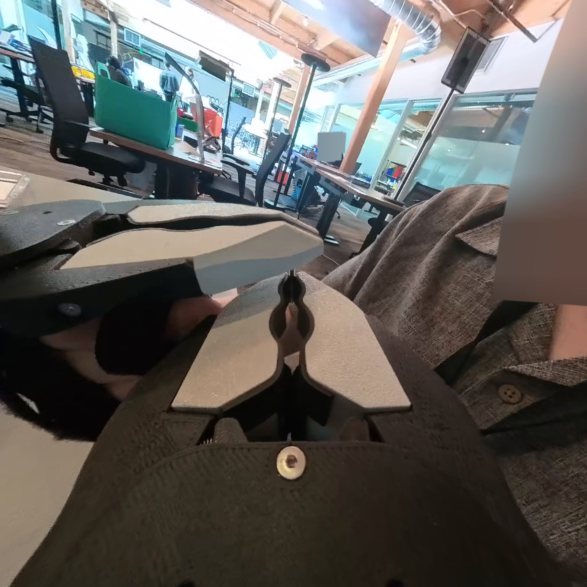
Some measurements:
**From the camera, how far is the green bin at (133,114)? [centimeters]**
I'd say 151.0 cm.

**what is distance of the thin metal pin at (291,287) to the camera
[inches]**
4.8 in from the camera.

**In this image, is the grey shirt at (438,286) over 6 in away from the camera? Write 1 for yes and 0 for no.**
1

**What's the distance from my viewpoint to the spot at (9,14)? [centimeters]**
About 431.1 cm from the camera.

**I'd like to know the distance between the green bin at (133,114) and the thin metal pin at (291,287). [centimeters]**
I'd say 202.2 cm.

